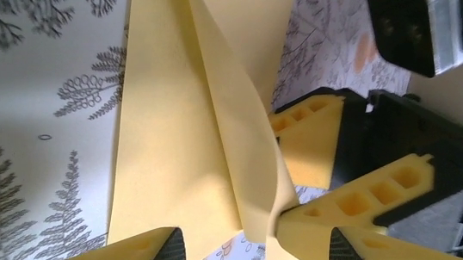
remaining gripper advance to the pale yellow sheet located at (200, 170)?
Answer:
0.059 meters
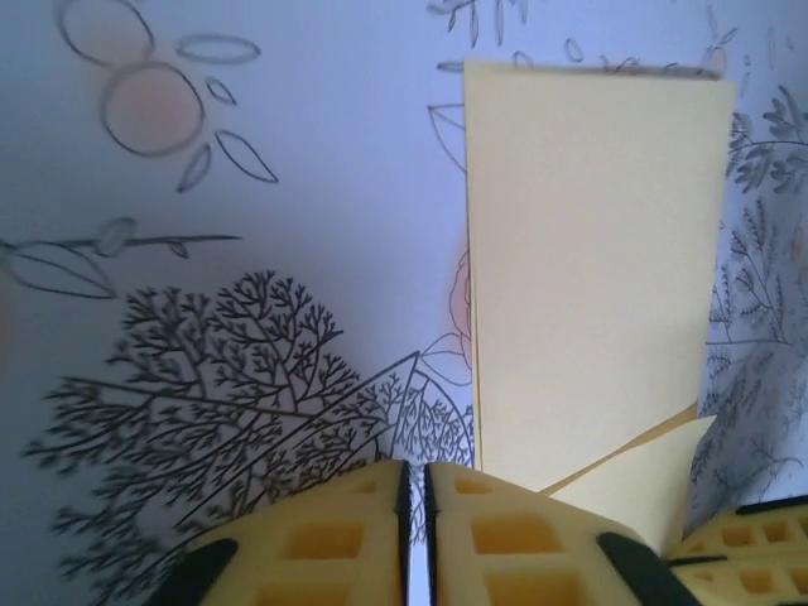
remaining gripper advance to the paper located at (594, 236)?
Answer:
0.048 meters
